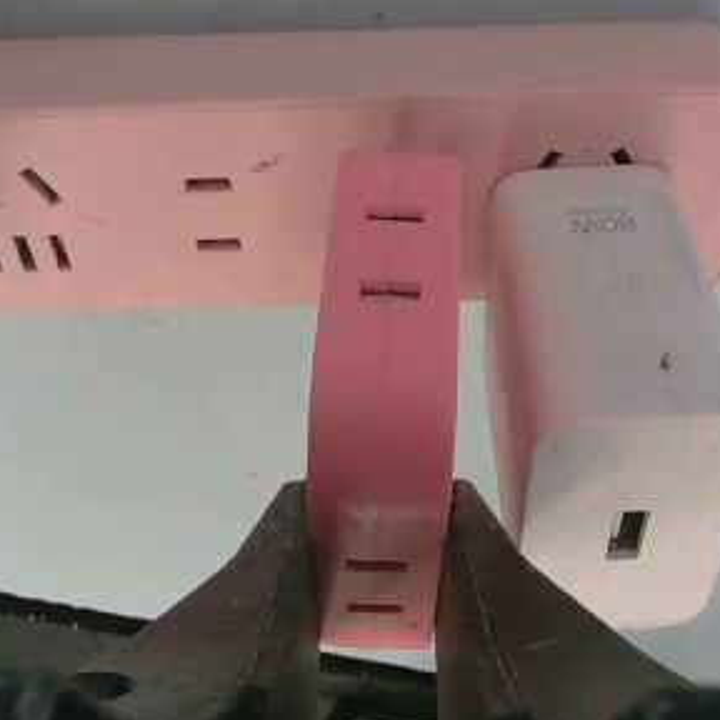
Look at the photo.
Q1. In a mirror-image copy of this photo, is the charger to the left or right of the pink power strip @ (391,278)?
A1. Left

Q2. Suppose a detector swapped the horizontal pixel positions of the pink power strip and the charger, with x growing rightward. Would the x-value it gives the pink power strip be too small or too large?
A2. Too large

